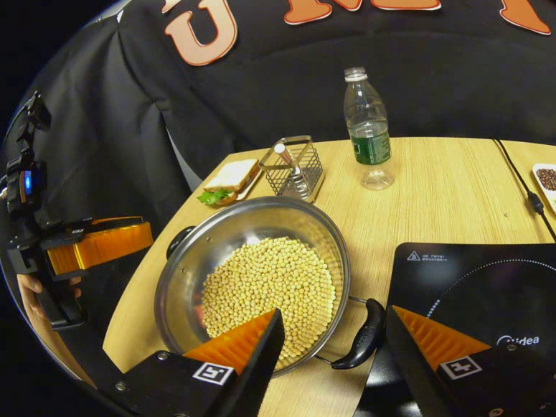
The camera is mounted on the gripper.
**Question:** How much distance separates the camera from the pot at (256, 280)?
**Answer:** About 30.2 centimetres.

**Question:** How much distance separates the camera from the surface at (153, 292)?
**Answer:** About 40.7 centimetres.

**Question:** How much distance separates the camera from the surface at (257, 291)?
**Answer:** About 28.9 centimetres.

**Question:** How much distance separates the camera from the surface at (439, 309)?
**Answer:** About 15.6 centimetres.

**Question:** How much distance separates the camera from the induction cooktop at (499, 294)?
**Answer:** About 12.9 centimetres.

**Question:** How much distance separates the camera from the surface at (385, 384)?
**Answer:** About 13.0 centimetres.

